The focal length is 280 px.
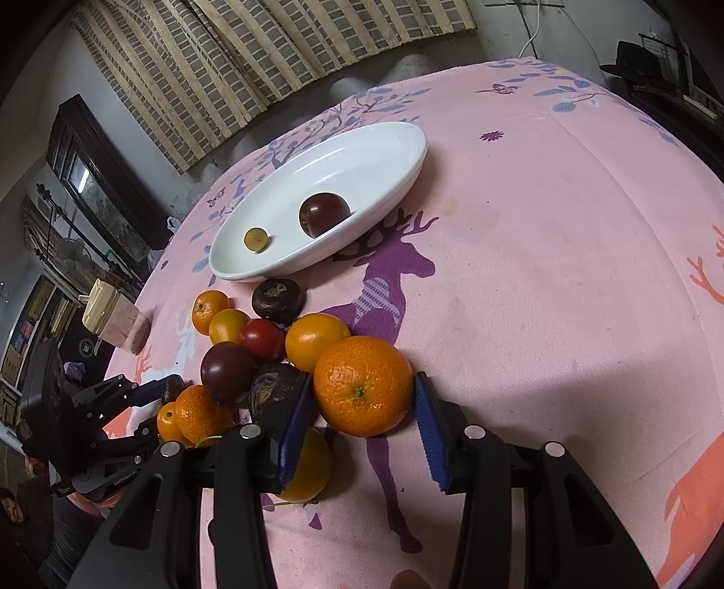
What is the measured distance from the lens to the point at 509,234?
150 mm

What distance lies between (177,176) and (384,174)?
149.6 centimetres

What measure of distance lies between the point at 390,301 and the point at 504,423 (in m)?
0.095

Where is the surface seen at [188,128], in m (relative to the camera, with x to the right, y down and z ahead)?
(-0.763, -0.784, 0.846)

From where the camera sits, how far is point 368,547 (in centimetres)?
9.1

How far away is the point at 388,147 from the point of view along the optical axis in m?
0.277

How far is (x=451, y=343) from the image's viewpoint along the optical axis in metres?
0.134

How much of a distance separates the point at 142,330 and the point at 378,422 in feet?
1.395

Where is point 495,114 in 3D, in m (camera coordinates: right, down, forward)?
(0.158, -0.232, 0.246)

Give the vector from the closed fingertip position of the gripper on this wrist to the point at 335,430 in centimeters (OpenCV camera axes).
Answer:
(-1.6, 2.8, 0.8)

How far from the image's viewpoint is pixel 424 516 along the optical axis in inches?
3.63

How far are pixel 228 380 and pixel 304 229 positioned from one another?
4.88 inches

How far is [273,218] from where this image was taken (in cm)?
31.3

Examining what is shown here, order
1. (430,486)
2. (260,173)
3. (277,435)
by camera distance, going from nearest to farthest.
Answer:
(277,435) → (430,486) → (260,173)

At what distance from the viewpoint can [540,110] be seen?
0.205 metres

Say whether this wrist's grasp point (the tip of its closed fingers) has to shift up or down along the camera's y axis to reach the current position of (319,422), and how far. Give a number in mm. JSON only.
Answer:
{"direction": "down", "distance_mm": 26}

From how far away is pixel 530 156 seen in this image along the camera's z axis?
177 millimetres

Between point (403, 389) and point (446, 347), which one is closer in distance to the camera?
point (403, 389)

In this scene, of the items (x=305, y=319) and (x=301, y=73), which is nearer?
(x=305, y=319)

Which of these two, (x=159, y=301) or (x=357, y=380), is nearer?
(x=357, y=380)

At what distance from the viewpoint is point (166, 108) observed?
0.725m

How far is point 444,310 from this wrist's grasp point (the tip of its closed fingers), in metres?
0.058

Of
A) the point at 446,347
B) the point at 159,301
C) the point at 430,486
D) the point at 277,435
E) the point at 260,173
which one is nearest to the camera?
the point at 277,435

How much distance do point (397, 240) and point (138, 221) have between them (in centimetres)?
169.7

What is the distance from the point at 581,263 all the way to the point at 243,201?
0.375 metres

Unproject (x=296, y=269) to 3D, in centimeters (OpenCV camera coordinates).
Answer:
(-4.9, -2.8, 19.7)

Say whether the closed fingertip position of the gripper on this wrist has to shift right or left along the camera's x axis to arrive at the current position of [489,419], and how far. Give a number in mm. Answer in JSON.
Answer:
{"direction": "right", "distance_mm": 53}
